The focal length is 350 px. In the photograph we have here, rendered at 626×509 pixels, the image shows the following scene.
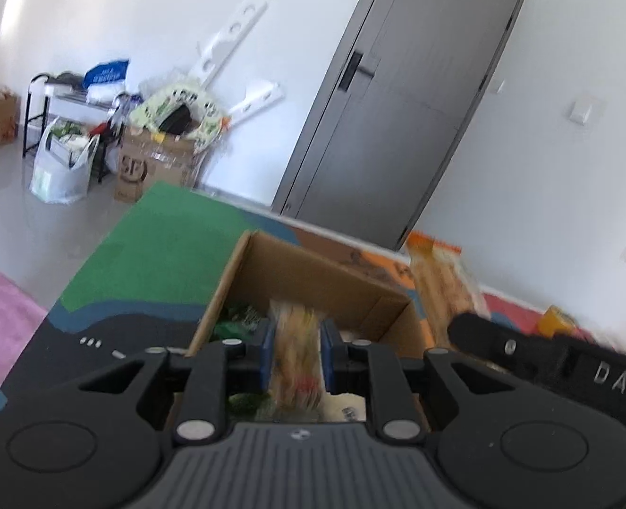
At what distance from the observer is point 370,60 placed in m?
1.62

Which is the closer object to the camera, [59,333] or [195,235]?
[59,333]

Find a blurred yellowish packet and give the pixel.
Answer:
(296, 344)

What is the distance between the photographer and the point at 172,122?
4.764 feet

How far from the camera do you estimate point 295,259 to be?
28.0 cm

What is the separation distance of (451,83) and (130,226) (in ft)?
6.21

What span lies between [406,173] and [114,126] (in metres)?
1.65

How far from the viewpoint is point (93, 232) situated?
1.35 m

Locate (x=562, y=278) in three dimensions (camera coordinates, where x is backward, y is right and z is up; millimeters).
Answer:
(-990, 863, -89)

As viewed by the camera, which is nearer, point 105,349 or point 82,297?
point 105,349

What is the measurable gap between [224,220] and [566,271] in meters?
1.12

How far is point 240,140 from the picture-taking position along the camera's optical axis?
1.80 meters

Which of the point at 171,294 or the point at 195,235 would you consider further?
the point at 195,235

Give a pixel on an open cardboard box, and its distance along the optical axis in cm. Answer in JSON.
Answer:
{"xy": [303, 278], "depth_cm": 28.7}

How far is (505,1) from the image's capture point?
1411mm

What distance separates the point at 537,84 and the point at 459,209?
0.78 meters

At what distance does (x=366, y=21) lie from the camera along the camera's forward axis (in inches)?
59.24

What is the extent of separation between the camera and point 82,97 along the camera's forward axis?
1.44m

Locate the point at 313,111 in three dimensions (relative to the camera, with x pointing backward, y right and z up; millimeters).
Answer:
(-1752, 7, 750)
